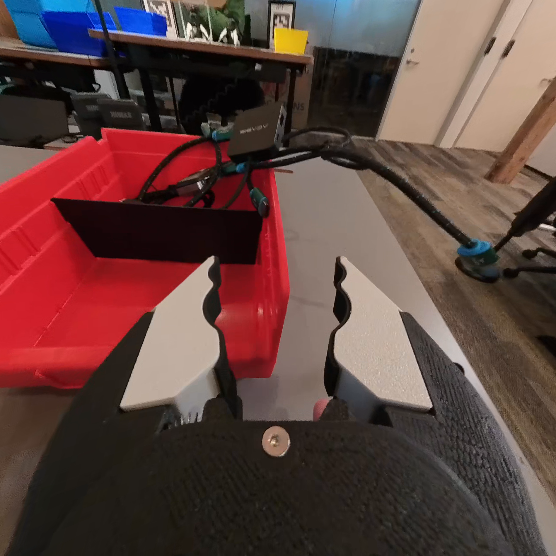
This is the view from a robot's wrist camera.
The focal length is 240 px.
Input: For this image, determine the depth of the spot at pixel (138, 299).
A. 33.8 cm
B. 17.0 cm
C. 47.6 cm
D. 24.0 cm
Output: D
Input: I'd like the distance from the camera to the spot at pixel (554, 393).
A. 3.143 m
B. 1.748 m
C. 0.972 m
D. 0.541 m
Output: C
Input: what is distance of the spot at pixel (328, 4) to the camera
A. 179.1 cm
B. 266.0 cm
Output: B
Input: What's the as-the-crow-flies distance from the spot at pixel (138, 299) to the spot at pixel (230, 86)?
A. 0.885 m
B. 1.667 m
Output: B
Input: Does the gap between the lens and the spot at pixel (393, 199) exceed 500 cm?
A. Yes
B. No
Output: B
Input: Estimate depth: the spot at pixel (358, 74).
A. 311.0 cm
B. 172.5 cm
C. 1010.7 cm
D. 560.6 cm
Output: A
